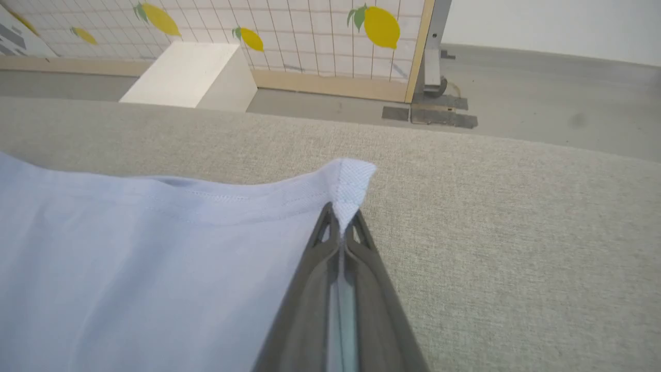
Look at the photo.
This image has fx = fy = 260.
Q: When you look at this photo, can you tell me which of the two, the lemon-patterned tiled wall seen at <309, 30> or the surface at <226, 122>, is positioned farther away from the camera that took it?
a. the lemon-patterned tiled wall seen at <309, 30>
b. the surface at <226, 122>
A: a
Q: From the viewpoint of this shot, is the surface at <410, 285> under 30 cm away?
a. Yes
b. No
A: a
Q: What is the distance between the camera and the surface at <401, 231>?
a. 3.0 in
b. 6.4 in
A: b
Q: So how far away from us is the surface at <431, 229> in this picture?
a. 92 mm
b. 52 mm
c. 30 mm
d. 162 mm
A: d
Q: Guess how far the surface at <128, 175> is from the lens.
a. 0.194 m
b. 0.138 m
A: a
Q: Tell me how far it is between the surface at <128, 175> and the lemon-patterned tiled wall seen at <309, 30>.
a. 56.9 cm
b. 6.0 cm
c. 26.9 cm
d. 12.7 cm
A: a
